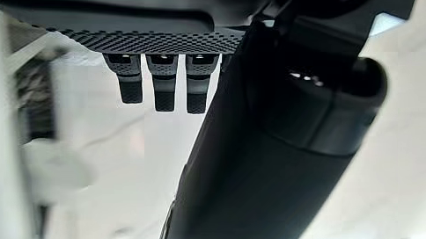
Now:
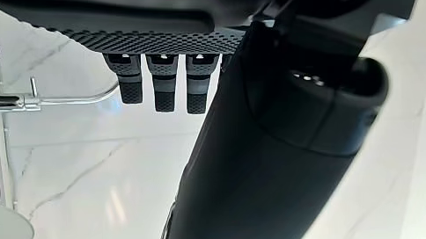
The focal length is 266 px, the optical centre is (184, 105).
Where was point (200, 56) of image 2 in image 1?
on the gripper
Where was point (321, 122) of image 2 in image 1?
on the gripper
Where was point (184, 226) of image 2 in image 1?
on the gripper
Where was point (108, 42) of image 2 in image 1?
on the gripper
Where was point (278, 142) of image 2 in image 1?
on the gripper
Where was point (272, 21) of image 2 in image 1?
on the gripper
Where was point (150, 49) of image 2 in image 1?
on the gripper
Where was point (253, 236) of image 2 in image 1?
on the gripper
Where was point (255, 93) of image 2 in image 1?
on the gripper
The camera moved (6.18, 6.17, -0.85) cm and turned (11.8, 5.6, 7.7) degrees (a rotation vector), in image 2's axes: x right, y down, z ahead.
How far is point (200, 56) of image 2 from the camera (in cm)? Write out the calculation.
Same point in image 1: it moves with the camera, so can't triangulate
Depth ≈ 14.3 cm
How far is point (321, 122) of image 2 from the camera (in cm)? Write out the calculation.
Same point in image 1: it moves with the camera, so can't triangulate
Depth ≈ 5.9 cm
